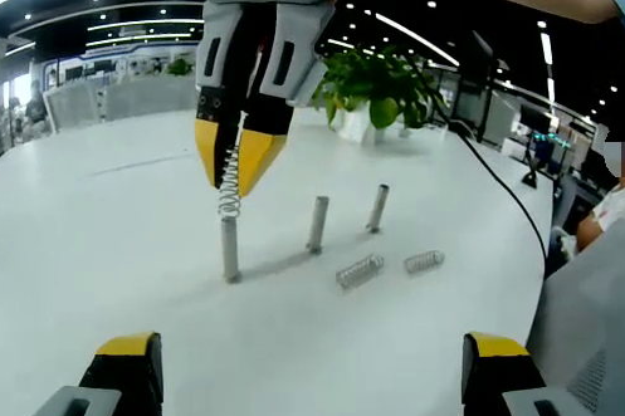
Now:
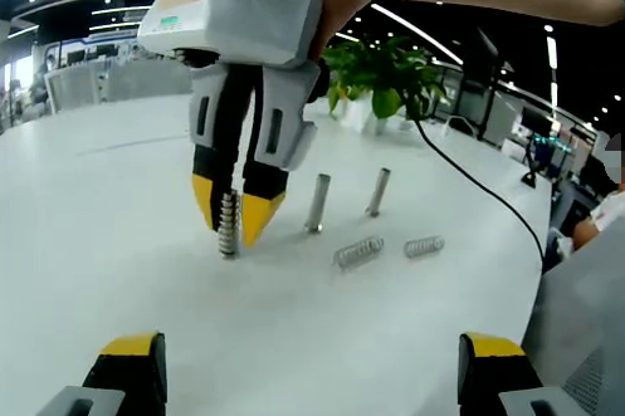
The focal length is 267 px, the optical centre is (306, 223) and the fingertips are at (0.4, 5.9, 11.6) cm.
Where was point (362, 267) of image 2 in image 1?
[363, 285]
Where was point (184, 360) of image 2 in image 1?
[182, 379]
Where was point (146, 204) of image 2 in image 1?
[149, 226]
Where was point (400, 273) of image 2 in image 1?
[401, 289]
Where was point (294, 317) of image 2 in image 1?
[296, 338]
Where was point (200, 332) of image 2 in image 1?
[202, 352]
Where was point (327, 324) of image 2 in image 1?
[329, 344]
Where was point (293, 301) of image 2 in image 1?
[294, 320]
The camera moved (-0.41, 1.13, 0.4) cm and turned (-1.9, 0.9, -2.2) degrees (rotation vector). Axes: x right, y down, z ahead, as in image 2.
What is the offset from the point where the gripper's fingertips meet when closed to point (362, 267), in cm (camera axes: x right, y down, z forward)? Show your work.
Same point in image 1: (363, 285)
Lens distortion: too large to triangulate
Depth by eye ≈ 22.9 cm
Right of the camera = (x - centre x) × depth / focal length = (362 - 306) × 22.9 / 267 = 4.8 cm
Down from the camera = (y - centre y) × depth / focal length = (267 - 223) × 22.9 / 267 = 3.8 cm
From the fingertips = (right, down, depth) - fingertips = (4.8, 3.8, 22.9) - (0.4, 5.9, 11.6) = (4.4, -2.1, 11.3) cm
Would the fingertips close on that exact spot? no
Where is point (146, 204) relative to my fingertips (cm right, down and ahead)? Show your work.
Same point in image 1: (149, 226)
Lens distortion: too large to triangulate
Depth by eye ≈ 25.2 cm
Right of the camera ≈ -17.4 cm
Down from the camera ≈ -2.1 cm
From the fingertips = (right, down, depth) - fingertips = (-17.4, -2.1, 25.2) - (0.4, 5.9, 11.6) = (-17.8, -8.0, 13.6) cm
Would the fingertips close on that exact spot? no
